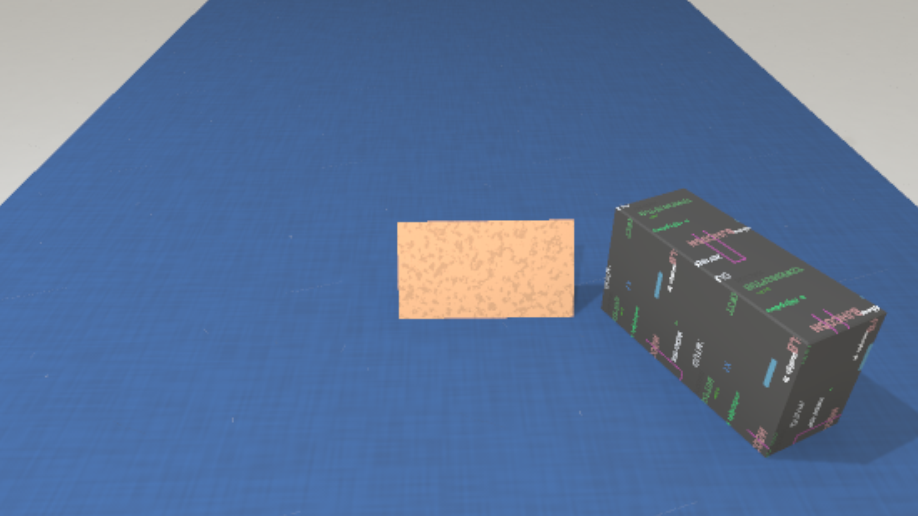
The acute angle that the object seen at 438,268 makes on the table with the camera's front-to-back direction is 90 degrees.
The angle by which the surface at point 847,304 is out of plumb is 90 degrees.
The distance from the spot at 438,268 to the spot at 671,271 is 11.7 centimeters.
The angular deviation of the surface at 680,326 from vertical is 0 degrees.
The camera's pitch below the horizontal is 33 degrees.
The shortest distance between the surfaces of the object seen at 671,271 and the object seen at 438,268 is 1.5 centimeters.
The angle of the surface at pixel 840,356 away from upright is 0 degrees.
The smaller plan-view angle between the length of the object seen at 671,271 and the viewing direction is 27 degrees.
